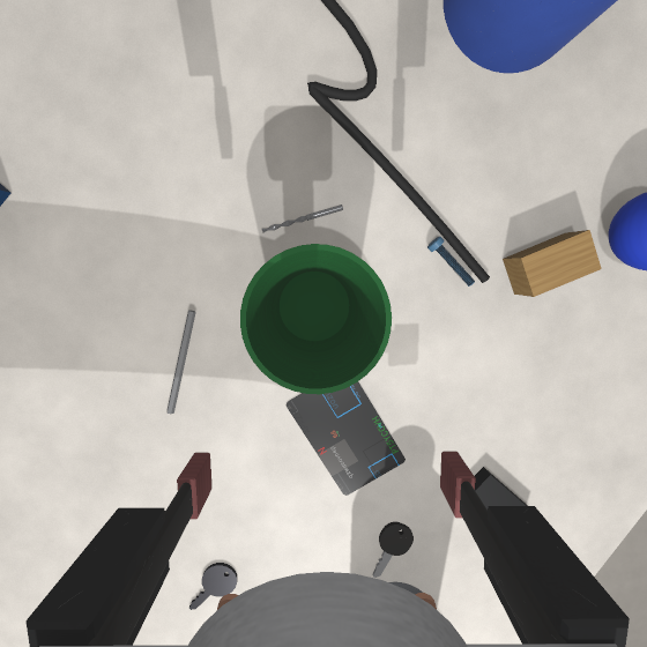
range to the card at x=347, y=436 = 293 millimetres
camera-to-bolt at x=451, y=260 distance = 269 millimetres
depth to the block at x=495, y=491 = 291 millimetres
deeper of the point at x=522, y=89 and the key at x=393, y=543 = The key at x=393, y=543
the cup at x=315, y=319 z distance from camera = 276 millimetres
